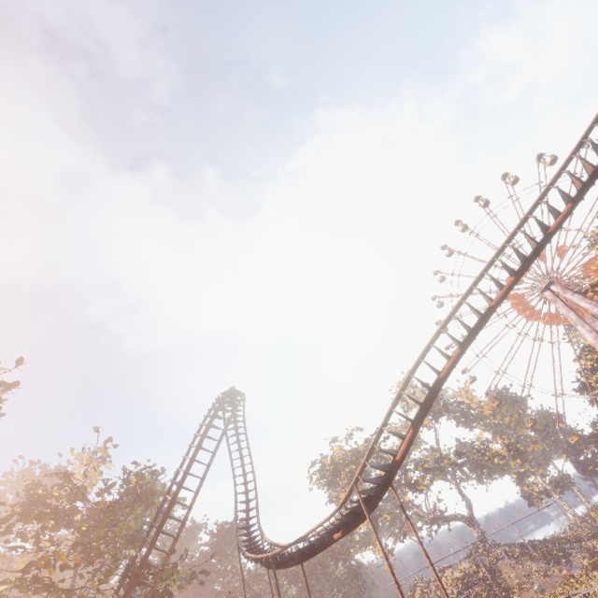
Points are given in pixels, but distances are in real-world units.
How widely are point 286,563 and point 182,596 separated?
70190 millimetres

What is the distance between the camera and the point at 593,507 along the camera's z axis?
6425 centimetres

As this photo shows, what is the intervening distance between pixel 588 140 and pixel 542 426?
6958 cm

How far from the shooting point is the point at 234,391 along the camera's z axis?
28.8 meters

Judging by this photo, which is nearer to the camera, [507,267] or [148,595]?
[507,267]

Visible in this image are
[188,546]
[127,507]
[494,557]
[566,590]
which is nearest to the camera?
[127,507]

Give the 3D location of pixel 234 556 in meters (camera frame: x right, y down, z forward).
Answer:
(-14.17, 56.18, 65.25)

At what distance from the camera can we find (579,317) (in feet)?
136

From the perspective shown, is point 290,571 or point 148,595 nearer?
point 148,595

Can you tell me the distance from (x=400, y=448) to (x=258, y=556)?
585 inches

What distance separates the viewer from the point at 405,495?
48.5m

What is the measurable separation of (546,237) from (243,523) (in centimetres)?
7857

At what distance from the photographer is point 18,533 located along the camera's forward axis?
2084 cm

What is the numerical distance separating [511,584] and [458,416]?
4228cm

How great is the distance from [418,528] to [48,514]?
5991cm

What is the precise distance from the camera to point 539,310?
4872cm

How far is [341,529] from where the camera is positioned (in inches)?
719

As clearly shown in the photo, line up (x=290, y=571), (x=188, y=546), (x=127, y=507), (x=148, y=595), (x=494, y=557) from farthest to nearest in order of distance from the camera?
(x=188, y=546), (x=290, y=571), (x=494, y=557), (x=127, y=507), (x=148, y=595)

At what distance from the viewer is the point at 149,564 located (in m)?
19.4

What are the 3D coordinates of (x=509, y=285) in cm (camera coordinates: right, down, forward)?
(1045, -67, 1484)

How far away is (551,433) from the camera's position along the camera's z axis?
6469 centimetres

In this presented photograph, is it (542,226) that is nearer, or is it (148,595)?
(542,226)

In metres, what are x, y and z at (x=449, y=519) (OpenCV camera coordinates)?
(24.49, 35.87, 48.53)
